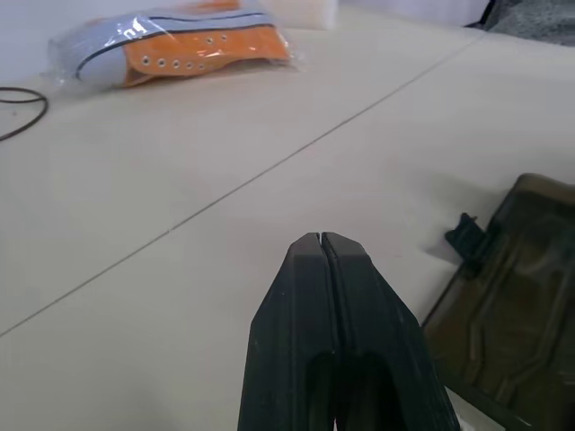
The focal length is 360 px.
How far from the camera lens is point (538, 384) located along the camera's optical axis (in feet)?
0.54

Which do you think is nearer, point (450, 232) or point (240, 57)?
point (450, 232)

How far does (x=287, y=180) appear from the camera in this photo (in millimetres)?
291

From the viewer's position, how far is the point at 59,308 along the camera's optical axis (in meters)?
0.20

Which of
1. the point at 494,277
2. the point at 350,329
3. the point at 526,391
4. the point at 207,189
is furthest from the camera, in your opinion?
the point at 207,189

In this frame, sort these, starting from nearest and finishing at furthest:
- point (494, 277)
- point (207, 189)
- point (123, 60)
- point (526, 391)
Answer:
1. point (526, 391)
2. point (494, 277)
3. point (207, 189)
4. point (123, 60)

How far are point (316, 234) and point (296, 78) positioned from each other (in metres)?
0.41

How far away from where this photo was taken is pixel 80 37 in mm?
371

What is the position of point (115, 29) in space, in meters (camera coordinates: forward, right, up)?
(0.368, -0.179, 0.197)

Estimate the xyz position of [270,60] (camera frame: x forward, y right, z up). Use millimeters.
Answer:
(472, -21, 209)

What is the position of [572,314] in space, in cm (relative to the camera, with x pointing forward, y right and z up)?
(19.4, 15.9, -5.4)

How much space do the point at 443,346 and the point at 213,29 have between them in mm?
414

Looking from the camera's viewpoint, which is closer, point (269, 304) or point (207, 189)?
point (269, 304)

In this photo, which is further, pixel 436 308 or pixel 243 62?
pixel 243 62

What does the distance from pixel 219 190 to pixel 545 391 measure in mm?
234

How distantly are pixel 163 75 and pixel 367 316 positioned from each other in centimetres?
42.0

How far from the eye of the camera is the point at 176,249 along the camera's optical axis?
0.779 feet

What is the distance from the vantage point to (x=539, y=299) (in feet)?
0.66

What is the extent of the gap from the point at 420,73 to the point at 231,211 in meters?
0.36

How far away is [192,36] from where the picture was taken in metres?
0.41

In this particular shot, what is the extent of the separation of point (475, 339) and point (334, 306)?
155 millimetres

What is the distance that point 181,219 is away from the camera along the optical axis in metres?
0.26

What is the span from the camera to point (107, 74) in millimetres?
378
